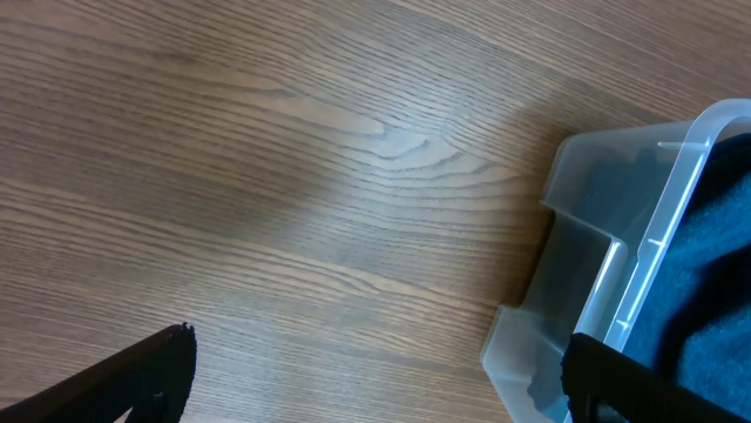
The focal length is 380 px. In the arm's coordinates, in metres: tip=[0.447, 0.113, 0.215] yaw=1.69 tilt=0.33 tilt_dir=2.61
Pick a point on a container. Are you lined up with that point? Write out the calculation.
Container: pixel (627, 170)
Where the gripper would land: (322, 201)
Offset right in the image ≈ 0.199 m
Offset up in the image ≈ 0.031 m
Image right, in the arm's axes = (cos(yaw), sin(yaw)) = (cos(1.69), sin(1.69)) = (-0.119, 0.993)
Image up, in the arm's axes = (-sin(yaw), cos(yaw)) = (-0.993, -0.119)
Move = offset right × image right + offset up × image up = 0.199 × (-0.119, 0.993) + 0.031 × (-0.993, -0.119) = (-0.054, 0.194) m
New position = tip + move = (0.447, 0.113) + (-0.054, 0.194) = (0.393, 0.307) m
Distance to move = √((-0.054)² + 0.194²) = 0.201 m
Lined up (within 0.02 m)? 0.201 ≥ 0.02, so no
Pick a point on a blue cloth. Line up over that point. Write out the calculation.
Blue cloth: pixel (689, 340)
Where the gripper would land: (322, 201)
Offset right in the image ≈ 0.221 m
Offset up in the image ≈ -0.073 m
Image right, in the arm's axes = (cos(yaw), sin(yaw)) = (cos(1.69), sin(1.69)) = (-0.119, 0.993)
Image up, in the arm's axes = (-sin(yaw), cos(yaw)) = (-0.993, -0.119)
Move = offset right × image right + offset up × image up = 0.221 × (-0.119, 0.993) + (-0.073) × (-0.993, -0.119) = (0.046, 0.228) m
New position = tip + move = (0.447, 0.113) + (0.046, 0.228) = (0.493, 0.341) m
Distance to move = √(0.046² + 0.228²) = 0.233 m
Lined up before moving (within 0.02 m)? 0.233 ≥ 0.02, so no
